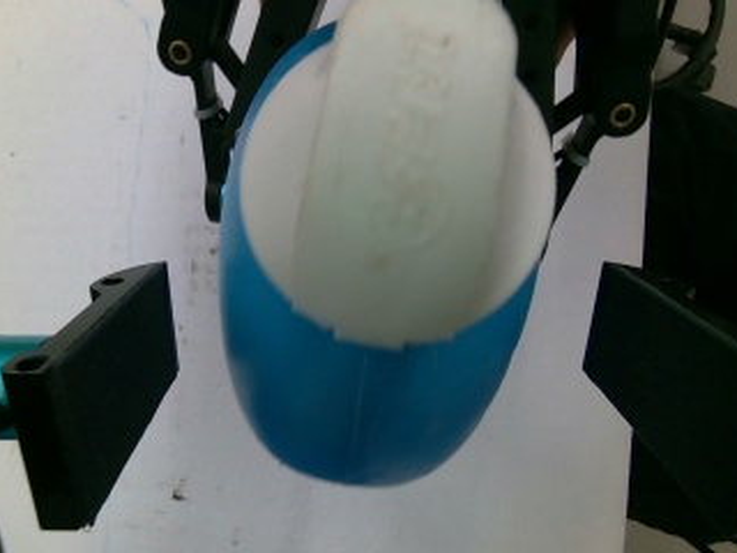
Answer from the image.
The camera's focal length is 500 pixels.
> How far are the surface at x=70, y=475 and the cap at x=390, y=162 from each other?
6.8 centimetres
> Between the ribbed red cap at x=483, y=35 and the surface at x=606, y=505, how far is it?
I don't see the ribbed red cap anywhere in the frame.
